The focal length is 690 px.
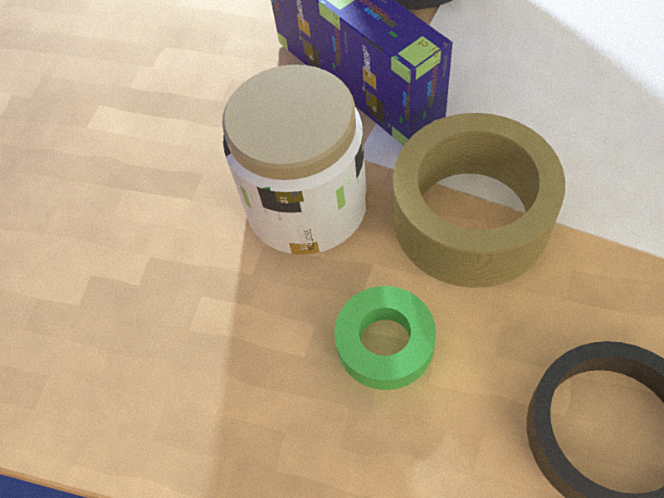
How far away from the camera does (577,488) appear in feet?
1.200

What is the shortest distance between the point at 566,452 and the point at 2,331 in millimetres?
370

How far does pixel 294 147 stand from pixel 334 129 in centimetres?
2.6

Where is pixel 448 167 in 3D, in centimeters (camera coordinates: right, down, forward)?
(8.2, -5.8, 48.6)

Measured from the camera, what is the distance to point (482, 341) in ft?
1.429

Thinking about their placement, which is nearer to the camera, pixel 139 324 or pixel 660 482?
pixel 660 482

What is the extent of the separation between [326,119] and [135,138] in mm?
205

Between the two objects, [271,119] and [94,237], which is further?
[94,237]

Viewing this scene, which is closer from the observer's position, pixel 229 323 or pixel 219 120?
pixel 229 323

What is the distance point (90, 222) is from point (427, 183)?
0.805 ft

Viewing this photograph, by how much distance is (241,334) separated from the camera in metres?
0.452

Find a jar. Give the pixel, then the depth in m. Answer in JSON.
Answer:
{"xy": [296, 158], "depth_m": 0.391}

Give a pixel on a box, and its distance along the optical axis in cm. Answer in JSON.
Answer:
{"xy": [373, 57], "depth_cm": 46.7}

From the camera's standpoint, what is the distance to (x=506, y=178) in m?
0.483

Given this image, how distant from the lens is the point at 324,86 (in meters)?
0.416

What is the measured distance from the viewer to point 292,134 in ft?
1.312

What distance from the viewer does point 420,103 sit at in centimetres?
47.6

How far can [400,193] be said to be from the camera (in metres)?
0.436

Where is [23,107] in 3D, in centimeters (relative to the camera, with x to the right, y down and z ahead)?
(-25.3, -11.6, 56.7)
